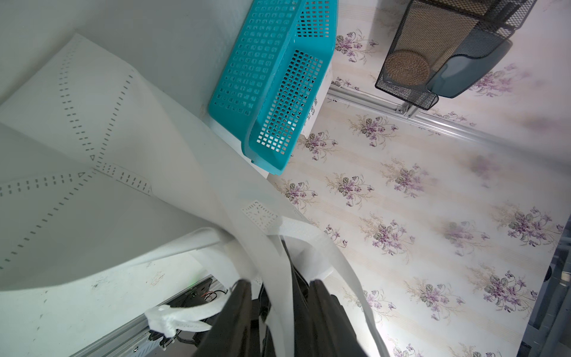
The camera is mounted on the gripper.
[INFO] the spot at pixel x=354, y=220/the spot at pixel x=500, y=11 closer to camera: The spot at pixel x=500, y=11.
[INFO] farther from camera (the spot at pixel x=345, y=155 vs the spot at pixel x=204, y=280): The spot at pixel x=345, y=155.
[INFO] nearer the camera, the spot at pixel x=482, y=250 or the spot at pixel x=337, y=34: The spot at pixel x=337, y=34.
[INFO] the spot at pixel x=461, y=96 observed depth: 0.580 m.
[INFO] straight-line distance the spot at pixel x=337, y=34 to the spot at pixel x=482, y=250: 0.804 m.
